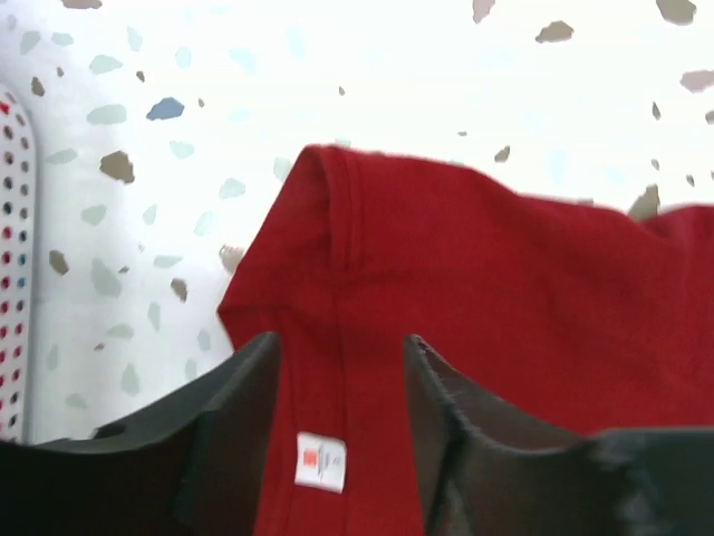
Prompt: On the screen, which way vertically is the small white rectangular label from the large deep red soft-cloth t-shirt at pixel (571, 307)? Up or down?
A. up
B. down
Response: B

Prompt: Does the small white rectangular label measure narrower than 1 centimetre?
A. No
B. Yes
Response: A

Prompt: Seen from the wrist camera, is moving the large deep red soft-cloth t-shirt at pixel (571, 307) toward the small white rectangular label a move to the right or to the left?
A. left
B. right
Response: A

